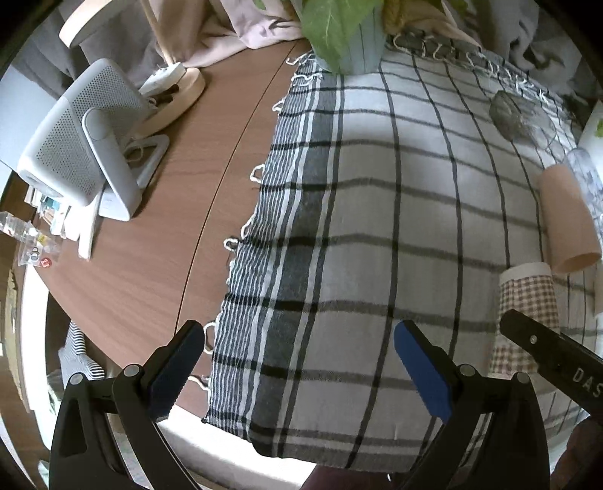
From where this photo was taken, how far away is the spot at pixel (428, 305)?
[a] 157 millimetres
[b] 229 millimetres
a

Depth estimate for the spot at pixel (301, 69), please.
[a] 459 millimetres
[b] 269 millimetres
b

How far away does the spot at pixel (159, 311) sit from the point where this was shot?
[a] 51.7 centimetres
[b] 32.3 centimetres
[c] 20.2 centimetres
c

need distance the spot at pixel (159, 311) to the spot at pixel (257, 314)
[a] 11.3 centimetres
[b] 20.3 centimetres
a

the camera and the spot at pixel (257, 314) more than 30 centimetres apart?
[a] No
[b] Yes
a

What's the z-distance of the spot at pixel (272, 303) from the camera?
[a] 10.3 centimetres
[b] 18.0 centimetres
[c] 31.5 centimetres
b

